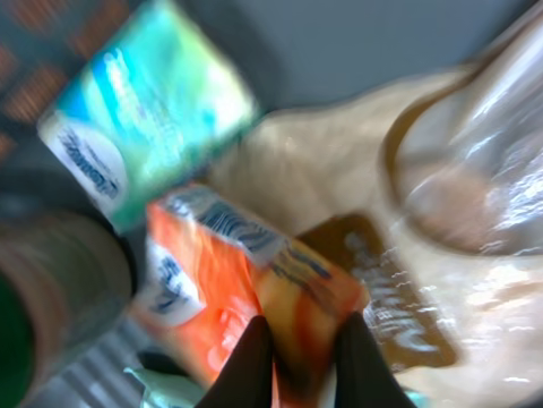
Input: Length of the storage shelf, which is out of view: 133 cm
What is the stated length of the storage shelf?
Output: 133 cm
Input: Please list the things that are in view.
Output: Orange packet, teal packet, brown-gold packet, cylindrical container, clear plastic item, dark gripper fingers
Input: i need the depth for the spot at pixel (476, 324)
Report lengths in mm.
Output: Roughly 129 millimetres
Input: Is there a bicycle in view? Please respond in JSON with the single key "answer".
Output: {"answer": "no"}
Input: quick check: the spot at pixel (100, 95) or the spot at pixel (49, 210) closer to cam?
Output: The spot at pixel (100, 95)
Input: How much is the distance from the point near (382, 289) to the spot at pixel (350, 158)? Report lengths in mm.
Output: Roughly 50 millimetres
Input: I'm checking: the point near (382, 289) further than 60 millimetres from the camera? Answer yes or no.
Output: Yes
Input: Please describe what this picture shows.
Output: The picture is a blurry close-up of dark gripper fingers at an orange packet, surrounded by other colourful packaging and a clear plastic item.
